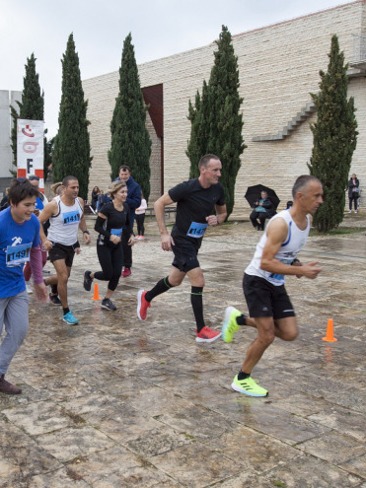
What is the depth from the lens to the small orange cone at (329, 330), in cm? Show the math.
Opposite edges: (328, 318), (333, 342)
True size across the view ~ 26.4 cm
Apparent size = sqrt((333 - 328)**2 + (342 - 318)**2) = 25 px
Focal length ~ 560 px
Distance from the camera = focal length * true size / apparent size = 560 * 26.4 / 25 = 591.4 cm
